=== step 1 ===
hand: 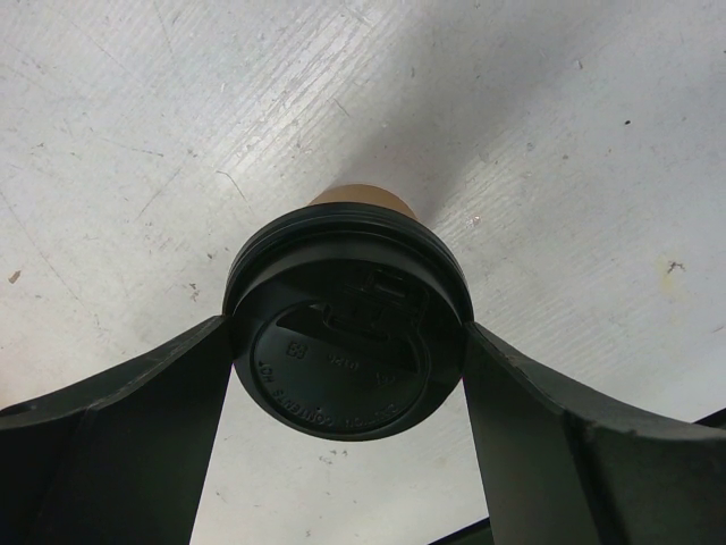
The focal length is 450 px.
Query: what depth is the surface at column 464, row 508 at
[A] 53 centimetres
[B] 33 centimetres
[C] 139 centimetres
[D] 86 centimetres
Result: B
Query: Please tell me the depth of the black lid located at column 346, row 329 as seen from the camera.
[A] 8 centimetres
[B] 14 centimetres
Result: B
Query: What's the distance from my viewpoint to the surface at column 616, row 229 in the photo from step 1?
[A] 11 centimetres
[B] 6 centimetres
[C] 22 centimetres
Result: C
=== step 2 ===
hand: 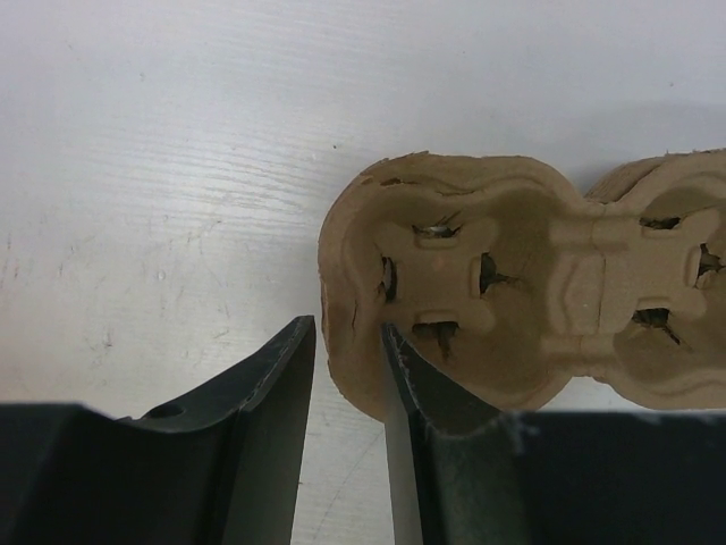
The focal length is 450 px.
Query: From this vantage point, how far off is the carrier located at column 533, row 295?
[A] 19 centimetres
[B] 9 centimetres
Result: A
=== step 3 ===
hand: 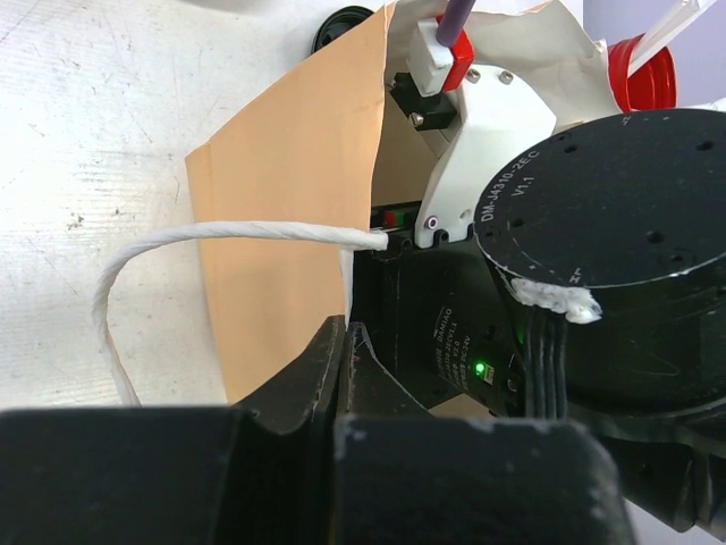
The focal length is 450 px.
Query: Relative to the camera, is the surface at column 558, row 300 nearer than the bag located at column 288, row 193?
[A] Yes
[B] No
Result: A
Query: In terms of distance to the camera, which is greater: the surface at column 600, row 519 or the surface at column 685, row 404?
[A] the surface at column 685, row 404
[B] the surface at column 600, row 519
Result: A
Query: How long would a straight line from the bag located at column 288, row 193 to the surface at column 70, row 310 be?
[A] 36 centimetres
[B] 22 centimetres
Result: B
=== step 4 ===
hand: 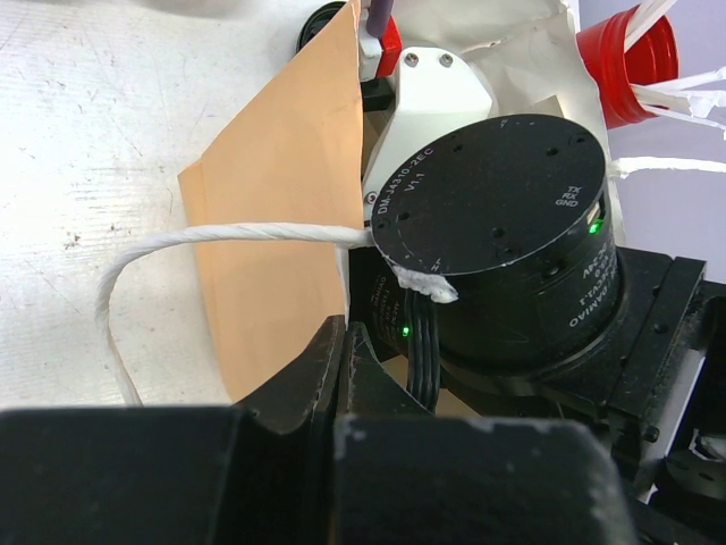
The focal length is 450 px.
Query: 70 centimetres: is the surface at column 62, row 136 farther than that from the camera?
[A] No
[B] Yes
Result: A
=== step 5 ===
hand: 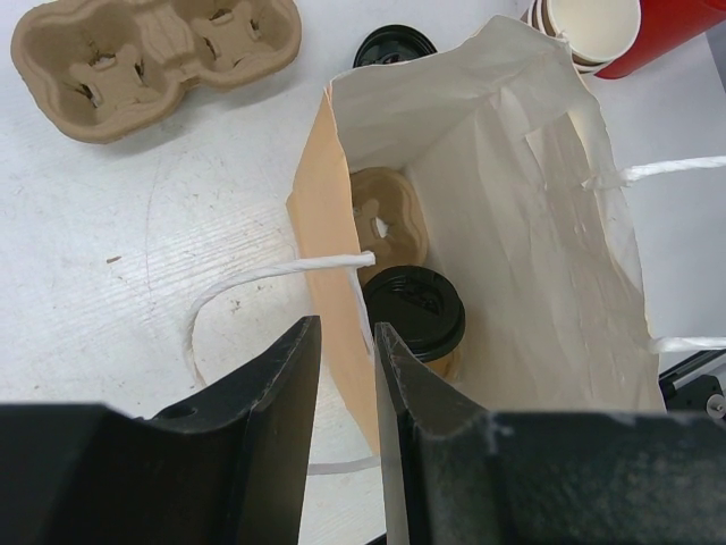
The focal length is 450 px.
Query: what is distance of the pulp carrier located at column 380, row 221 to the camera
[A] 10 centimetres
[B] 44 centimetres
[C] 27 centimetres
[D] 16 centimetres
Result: B
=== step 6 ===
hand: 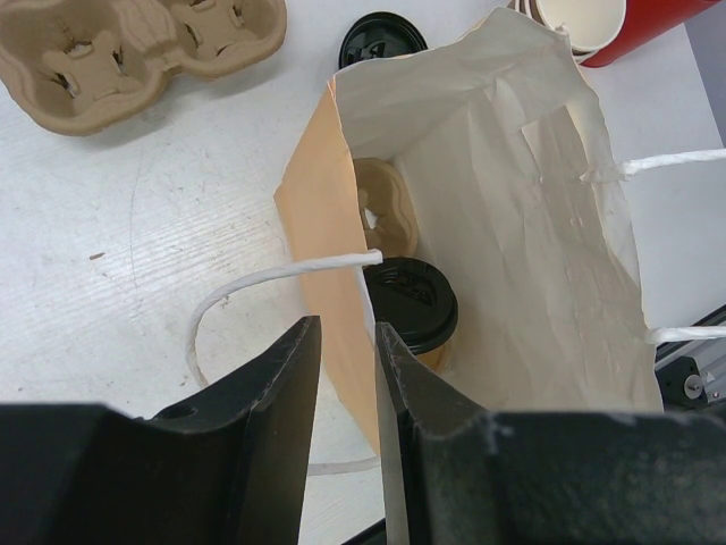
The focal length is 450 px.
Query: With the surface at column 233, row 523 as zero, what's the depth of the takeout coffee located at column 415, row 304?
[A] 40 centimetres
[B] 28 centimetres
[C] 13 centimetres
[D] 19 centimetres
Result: B
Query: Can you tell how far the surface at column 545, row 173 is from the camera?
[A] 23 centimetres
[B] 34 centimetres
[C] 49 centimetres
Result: A
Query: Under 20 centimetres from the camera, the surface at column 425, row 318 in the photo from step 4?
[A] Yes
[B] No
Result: A
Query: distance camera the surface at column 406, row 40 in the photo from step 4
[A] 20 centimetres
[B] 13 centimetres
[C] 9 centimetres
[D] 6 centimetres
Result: A
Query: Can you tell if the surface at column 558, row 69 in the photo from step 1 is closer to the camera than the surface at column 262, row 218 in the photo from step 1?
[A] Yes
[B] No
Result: A
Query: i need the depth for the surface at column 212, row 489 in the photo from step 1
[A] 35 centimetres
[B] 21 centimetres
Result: A
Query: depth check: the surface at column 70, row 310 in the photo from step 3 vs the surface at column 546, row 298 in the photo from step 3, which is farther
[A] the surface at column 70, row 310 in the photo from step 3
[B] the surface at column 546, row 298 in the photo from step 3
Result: A
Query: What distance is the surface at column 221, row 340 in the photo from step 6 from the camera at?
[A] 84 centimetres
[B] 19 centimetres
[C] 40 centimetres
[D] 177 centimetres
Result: C
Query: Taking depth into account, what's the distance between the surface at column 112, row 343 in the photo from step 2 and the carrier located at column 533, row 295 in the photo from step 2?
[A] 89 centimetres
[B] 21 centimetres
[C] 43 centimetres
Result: B
